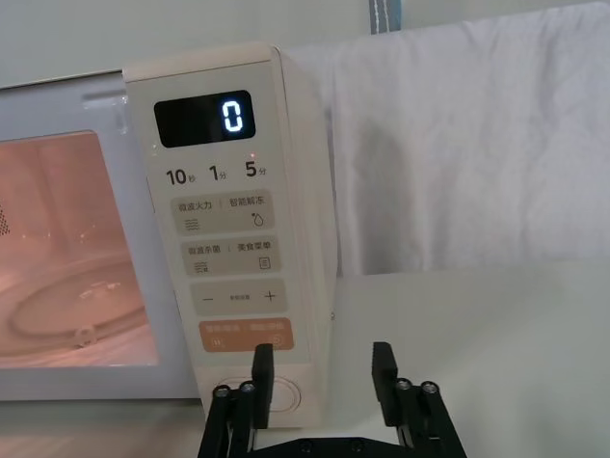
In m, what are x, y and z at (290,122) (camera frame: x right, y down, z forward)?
(-0.008, -0.057, 0.204)

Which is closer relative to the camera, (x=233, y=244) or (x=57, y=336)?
(x=233, y=244)

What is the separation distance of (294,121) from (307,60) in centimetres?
32.8

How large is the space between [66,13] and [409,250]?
0.763 metres

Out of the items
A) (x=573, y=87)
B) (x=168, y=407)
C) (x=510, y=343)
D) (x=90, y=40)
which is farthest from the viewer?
(x=90, y=40)

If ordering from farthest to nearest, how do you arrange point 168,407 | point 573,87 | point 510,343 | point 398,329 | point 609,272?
point 573,87 > point 609,272 > point 398,329 > point 510,343 > point 168,407

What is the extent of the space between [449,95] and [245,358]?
0.428 meters

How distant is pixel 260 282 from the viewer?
222mm

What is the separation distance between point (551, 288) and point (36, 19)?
3.178 ft

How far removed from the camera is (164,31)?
27.70 inches

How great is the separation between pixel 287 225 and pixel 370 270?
386 mm

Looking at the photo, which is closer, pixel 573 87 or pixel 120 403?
pixel 120 403

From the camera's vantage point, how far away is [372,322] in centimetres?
39.6

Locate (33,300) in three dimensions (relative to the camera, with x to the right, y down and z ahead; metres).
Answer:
(-0.306, 0.080, 0.423)

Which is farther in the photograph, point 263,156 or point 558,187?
point 558,187

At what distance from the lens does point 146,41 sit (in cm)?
71.2

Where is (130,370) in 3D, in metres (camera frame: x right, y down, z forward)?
(-0.134, 0.109, 0.290)

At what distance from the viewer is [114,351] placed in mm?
311

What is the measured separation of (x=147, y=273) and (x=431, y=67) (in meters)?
0.435

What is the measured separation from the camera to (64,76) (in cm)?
20.2

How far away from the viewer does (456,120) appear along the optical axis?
503 mm

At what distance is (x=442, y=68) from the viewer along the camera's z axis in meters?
0.487

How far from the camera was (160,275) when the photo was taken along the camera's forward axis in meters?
0.229
